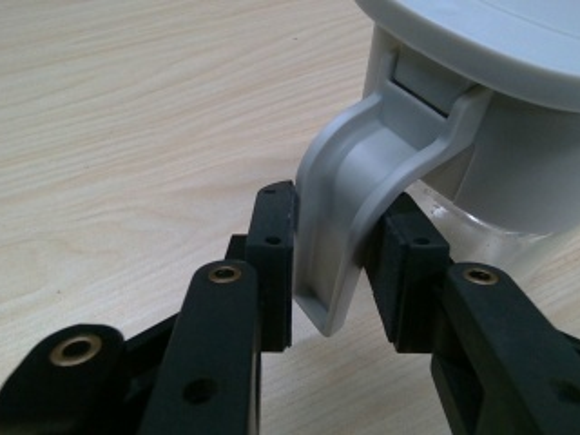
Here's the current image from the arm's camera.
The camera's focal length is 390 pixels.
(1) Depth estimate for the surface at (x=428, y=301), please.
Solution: ~8 centimetres.
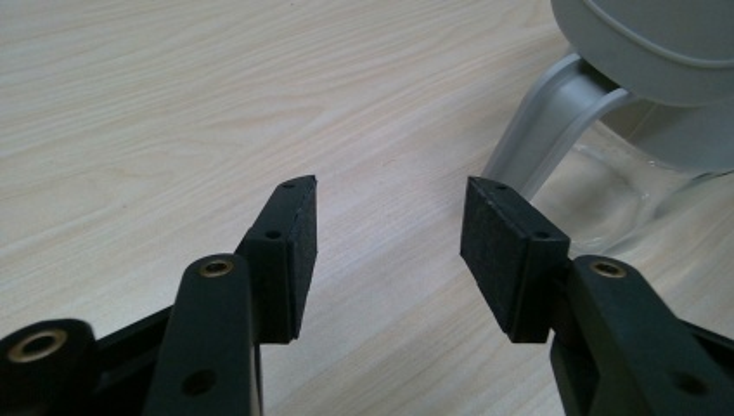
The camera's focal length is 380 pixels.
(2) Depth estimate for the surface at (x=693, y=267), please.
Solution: ~18 centimetres.
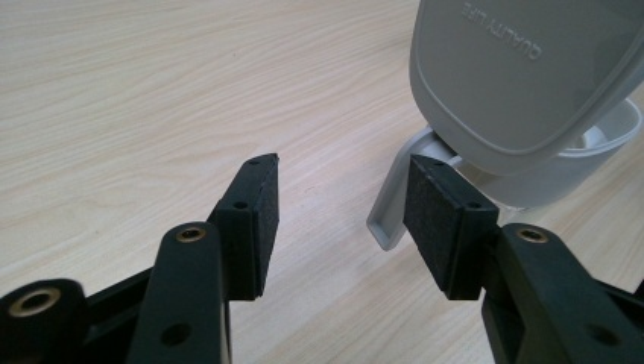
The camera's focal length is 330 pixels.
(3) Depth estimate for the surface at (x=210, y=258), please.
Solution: ~7 centimetres.
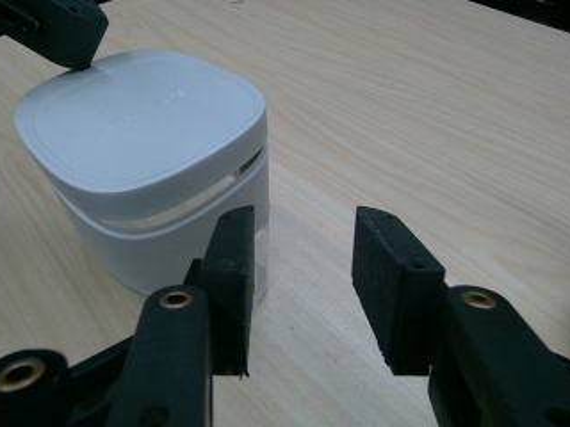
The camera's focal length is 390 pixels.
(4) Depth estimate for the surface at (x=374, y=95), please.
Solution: ~35 centimetres.
